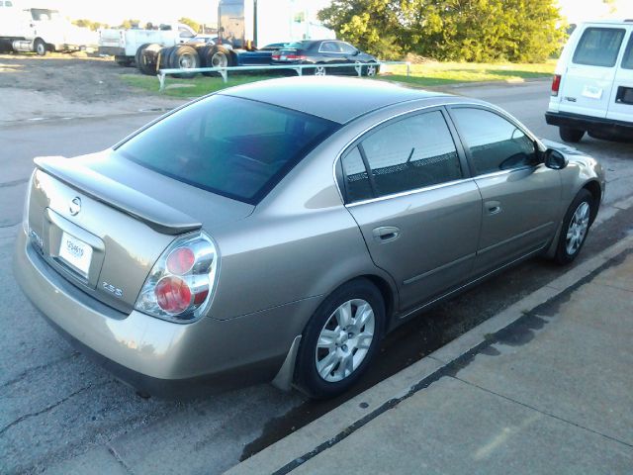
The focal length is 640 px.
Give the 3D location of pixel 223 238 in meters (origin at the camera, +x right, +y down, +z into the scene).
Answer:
(-0.41, 0.01, 2.78)

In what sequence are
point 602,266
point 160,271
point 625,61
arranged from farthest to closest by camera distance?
point 625,61 → point 602,266 → point 160,271

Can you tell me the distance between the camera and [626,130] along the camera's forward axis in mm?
9781

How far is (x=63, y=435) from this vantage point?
304 cm

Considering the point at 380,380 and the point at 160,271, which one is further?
the point at 380,380

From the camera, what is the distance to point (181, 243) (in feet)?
8.93

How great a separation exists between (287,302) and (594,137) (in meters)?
9.44

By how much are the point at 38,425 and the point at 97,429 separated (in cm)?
29

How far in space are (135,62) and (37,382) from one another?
22427 millimetres

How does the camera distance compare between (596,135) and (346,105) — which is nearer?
(346,105)

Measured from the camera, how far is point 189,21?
251 ft

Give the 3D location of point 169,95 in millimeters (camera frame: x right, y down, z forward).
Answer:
(-3791, -3663, 16500)

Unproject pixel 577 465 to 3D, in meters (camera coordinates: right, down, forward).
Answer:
(1.17, 1.02, 2.87)

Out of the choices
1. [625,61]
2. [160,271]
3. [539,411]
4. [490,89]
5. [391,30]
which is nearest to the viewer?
[160,271]

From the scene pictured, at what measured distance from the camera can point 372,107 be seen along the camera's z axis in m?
3.67

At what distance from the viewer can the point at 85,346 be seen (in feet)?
9.71

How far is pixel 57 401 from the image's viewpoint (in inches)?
130

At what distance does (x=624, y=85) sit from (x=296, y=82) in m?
7.42

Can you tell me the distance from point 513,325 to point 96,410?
261 centimetres

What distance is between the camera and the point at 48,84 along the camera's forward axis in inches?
691

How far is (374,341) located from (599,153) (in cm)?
860

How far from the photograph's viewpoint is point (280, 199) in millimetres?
3057

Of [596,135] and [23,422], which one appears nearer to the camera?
[23,422]
